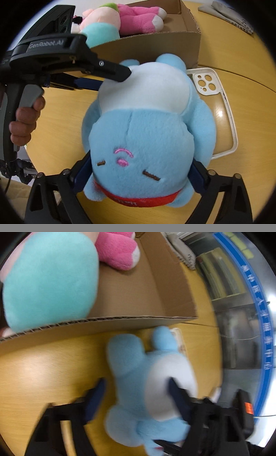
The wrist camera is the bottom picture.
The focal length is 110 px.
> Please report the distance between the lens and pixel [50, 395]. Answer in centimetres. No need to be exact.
10
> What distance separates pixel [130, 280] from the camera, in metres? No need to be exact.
0.17
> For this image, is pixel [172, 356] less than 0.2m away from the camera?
Yes.
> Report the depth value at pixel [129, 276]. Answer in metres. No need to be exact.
0.17
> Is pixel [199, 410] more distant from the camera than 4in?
No.
